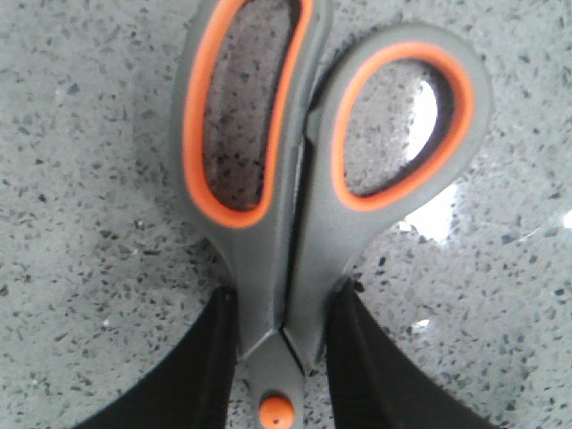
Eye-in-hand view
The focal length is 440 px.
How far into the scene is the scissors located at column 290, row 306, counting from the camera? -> 4.5 in
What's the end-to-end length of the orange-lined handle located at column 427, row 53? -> 1.7 in
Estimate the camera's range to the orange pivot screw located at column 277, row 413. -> 4.8 in
